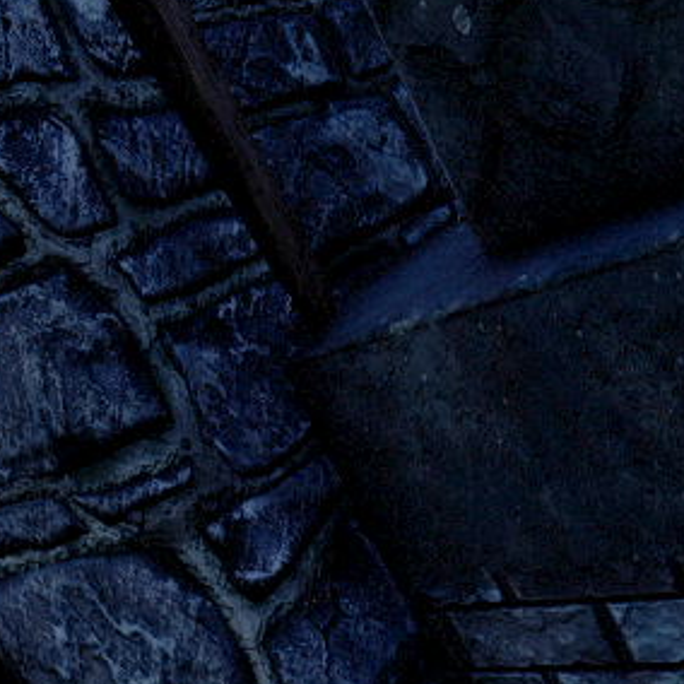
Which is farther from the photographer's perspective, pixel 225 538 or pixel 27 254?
pixel 225 538

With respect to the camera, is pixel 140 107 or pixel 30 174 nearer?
pixel 30 174

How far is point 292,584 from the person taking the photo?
1.59 metres

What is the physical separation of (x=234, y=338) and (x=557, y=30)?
85 cm

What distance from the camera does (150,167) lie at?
5.05 feet

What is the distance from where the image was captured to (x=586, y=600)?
1487 millimetres

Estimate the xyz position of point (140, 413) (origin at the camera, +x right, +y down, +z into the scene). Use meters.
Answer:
(-0.33, 0.11, 1.51)

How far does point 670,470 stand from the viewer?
1.24 meters

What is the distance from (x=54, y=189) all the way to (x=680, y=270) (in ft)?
3.47

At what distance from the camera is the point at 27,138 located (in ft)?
4.63

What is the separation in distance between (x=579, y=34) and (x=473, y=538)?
0.98 m

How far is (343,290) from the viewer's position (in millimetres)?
2130

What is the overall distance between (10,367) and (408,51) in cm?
94

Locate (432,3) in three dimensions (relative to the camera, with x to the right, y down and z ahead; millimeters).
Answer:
(169, -651, 1391)

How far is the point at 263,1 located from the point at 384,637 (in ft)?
5.36

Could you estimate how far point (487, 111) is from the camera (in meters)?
1.43

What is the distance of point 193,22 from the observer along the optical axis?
5.85 ft

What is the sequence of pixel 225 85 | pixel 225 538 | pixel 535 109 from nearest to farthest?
pixel 535 109
pixel 225 538
pixel 225 85

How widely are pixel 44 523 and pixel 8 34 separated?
0.95 metres

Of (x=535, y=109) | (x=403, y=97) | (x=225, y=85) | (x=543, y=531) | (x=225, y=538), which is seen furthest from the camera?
(x=403, y=97)

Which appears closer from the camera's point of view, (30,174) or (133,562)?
(30,174)

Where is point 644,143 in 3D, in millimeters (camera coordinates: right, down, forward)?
(541, -354, 1273)

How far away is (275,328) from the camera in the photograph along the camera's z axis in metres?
1.67
